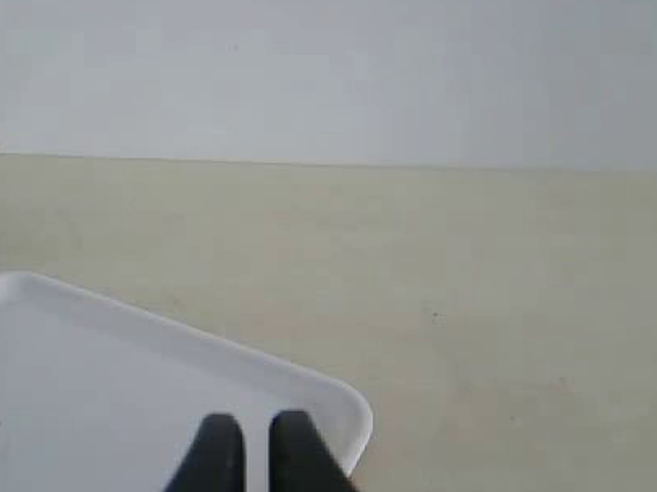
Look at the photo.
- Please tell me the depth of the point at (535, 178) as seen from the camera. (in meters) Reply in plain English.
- From the viewpoint of this photo, the point at (535, 178) is 0.685 m away.
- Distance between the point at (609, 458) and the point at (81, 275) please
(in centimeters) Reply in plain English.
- The distance from the point at (609, 458) to the point at (81, 275) is 32.2 cm.
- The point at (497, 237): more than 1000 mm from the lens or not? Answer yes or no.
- No.
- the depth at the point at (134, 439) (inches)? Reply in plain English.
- The camera is separated from the point at (134, 439) by 14.8 in.
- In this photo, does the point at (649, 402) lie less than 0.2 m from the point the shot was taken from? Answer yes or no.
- No.
